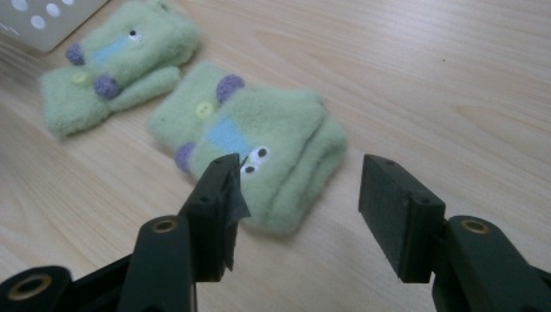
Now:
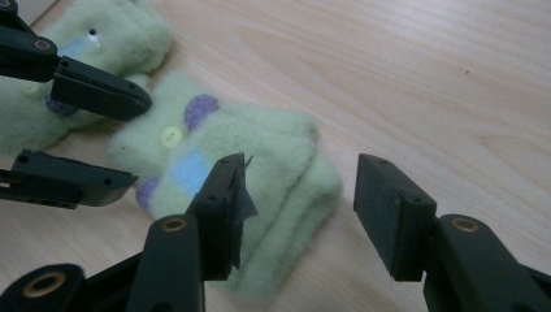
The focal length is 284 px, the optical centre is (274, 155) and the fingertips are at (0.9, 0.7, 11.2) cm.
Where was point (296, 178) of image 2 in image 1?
[311, 133]
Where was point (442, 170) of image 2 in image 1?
[428, 133]
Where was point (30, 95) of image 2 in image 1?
[79, 83]
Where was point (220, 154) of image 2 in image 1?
[247, 120]
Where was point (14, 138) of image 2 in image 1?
[66, 117]
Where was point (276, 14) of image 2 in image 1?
[285, 21]
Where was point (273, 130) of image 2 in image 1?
[290, 101]
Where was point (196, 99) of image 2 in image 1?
[226, 78]
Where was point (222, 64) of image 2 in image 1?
[242, 59]
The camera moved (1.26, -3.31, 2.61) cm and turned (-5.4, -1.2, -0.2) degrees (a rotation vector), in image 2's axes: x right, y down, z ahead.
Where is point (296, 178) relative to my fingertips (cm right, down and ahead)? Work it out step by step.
In image 1: (311, 133)
Lens distortion: small
Corrected for the turn = (311, 133) rotated by (5.4, 1.2, 0.2) degrees = (318, 106)
Disparity in y = 106 - 178 = -72 px
Pixels from centre = 106 - 155 = -49 px
Depth = (focal length × move down - pixels from centre × move ahead) / disparity = (284 × (-3.31) - (-49) × 2.61) / (-72) = (-940.04 - (-127.89)) / (-72) = -812.15 / (-72) = 11.3 cm
Right of the camera = (x - centre x) × depth / focal length = (296 - 274) × 11.3 / 284 = 0.9 cm
Down from the camera = (y - centre y) × depth / focal length = (178 - 155) × 11.3 / 284 = 0.9 cm
Offset = (right, down, depth) - fingertips = (0.9, 0.9, 11.3) - (0.9, 0.7, 11.2) = (0.0, 0.2, 0.1) cm
Between the fingers? yes
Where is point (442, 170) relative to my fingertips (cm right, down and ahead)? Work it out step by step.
In image 1: (428, 133)
Lens distortion: small
Corrected for the turn = (428, 133) rotated by (5.4, 1.2, 0.2) degrees = (438, 106)
Disparity in y = 106 - 170 = -64 px
Pixels from centre = 106 - 155 = -49 px
Depth = (focal length × move down - pixels from centre × move ahead) / disparity = (284 × (-3.31) - (-49) × 2.61) / (-64) = (-940.04 - (-127.89)) / (-64) = -812.15 / (-64) = 12.7 cm
Right of the camera = (x - centre x) × depth / focal length = (442 - 274) × 12.7 / 284 = 7.5 cm
Down from the camera = (y - centre y) × depth / focal length = (170 - 155) × 12.7 / 284 = 0.7 cm
Offset = (right, down, depth) - fingertips = (7.5, 0.7, 12.7) - (0.9, 0.7, 11.2) = (6.6, 0.0, 1.5) cm
Between the fingers? no
